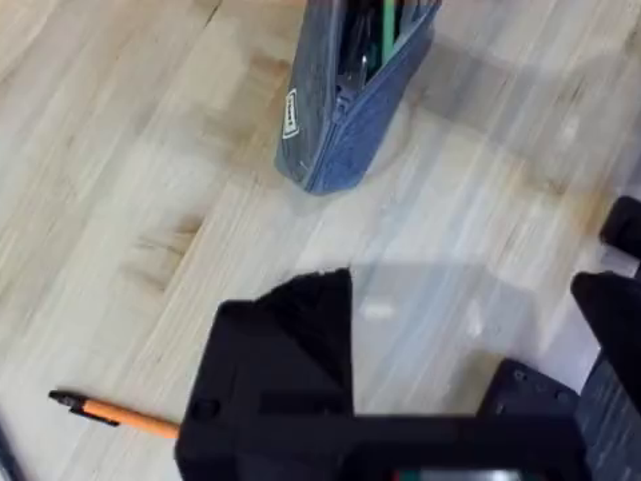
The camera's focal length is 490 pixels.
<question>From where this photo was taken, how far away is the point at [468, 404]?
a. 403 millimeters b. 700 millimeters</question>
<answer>a.</answer>
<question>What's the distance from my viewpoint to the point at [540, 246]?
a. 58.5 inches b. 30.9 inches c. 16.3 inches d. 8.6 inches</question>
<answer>c.</answer>
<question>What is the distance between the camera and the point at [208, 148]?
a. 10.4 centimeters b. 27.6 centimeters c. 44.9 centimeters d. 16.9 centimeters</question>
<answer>c.</answer>
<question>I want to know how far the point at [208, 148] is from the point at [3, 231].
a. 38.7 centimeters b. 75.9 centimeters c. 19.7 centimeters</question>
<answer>c.</answer>
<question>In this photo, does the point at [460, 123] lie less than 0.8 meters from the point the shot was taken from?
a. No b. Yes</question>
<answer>b.</answer>
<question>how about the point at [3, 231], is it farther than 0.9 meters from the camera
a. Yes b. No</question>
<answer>b.</answer>
